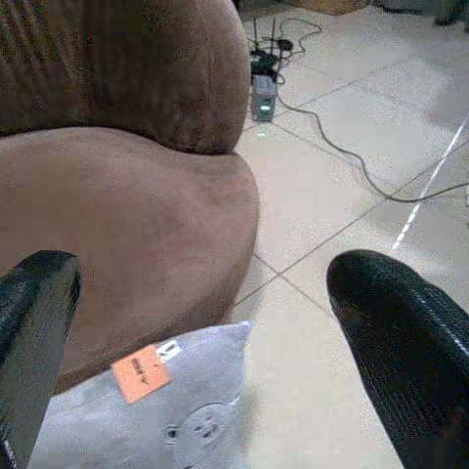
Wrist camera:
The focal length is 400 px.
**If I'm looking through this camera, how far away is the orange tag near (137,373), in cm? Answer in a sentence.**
From the lens, the orange tag near (137,373) is about 43.2 cm away.

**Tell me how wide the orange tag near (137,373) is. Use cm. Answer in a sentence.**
The span of the orange tag near (137,373) from edge to edge is 5.3 cm.

